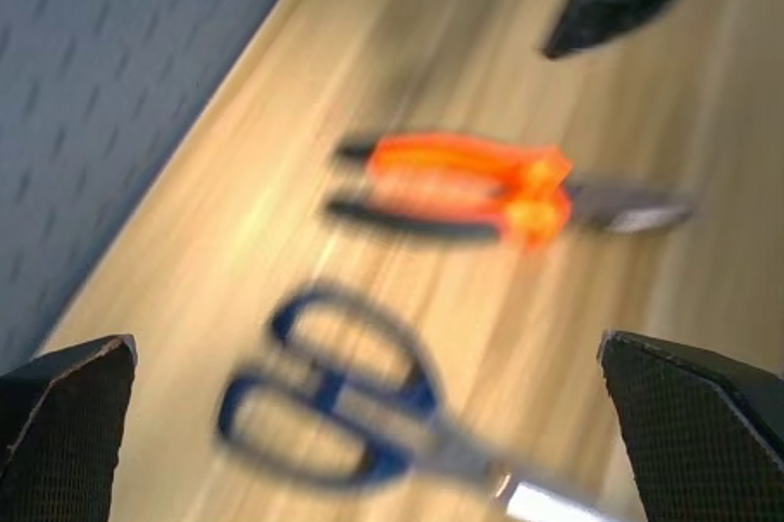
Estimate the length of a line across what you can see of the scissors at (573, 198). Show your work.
Real size ≈ 13.5 cm
Edge pixels: (367, 176), (691, 212)
Size in the image = √((691 − 367)² + (212 − 176)²) = 326 px
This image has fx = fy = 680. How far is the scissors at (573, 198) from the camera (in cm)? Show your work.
Depth = focal length × real size / size in the image = 680 × 13.5 / 326 = 28.2 cm
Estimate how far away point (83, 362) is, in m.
0.085
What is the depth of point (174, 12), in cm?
31.5
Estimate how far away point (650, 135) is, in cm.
29.8
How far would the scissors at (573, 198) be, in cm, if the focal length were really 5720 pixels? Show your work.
Depth = focal length × real size / size in the image = 5720 × 13.5 / 326 = 236.9 cm
